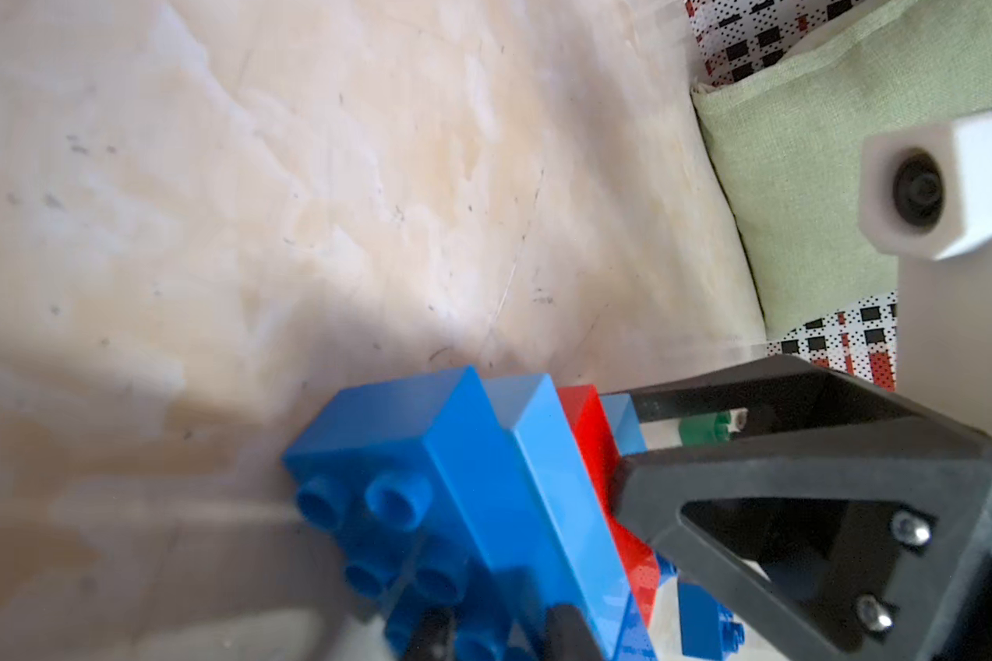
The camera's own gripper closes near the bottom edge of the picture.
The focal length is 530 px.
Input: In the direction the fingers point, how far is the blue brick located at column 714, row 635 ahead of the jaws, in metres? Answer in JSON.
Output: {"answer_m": 0.100}
